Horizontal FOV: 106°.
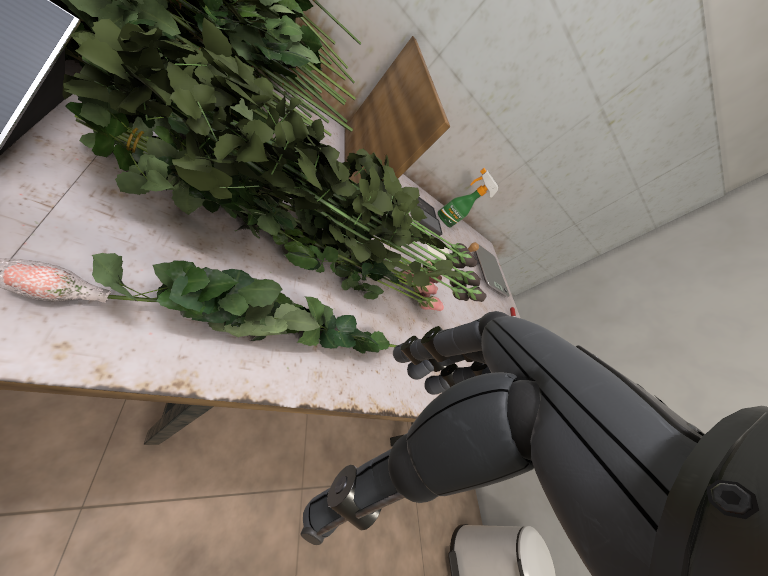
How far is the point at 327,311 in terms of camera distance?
0.455 m

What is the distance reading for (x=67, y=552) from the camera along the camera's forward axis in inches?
26.61

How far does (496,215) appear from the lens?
1276mm

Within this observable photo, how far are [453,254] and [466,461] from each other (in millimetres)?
569

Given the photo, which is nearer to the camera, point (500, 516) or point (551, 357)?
point (551, 357)

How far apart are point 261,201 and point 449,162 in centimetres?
82.1

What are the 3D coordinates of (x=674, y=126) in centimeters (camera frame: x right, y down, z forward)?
(99.7, -55.4, 99.4)

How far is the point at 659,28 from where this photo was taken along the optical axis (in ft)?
2.508

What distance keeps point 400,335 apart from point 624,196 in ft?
4.167

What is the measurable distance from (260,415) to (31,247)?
0.955 metres

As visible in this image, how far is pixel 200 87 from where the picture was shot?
29.3cm

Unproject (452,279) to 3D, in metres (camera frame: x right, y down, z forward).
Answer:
(0.132, -0.016, 0.560)

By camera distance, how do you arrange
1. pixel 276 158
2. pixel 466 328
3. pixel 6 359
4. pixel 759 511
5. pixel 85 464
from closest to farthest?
pixel 759 511 < pixel 466 328 < pixel 6 359 < pixel 276 158 < pixel 85 464

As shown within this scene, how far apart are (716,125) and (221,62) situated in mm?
1532

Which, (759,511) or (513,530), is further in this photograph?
(513,530)

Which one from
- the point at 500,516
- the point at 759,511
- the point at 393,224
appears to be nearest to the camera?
the point at 759,511

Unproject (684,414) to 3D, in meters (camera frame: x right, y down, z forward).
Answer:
(1.201, 0.506, 1.158)

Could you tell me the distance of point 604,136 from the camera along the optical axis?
100.5 centimetres

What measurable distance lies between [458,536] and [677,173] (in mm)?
1854

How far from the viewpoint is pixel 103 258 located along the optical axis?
0.276 meters

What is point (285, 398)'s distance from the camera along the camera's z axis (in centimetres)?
39.5

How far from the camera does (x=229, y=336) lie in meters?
0.384
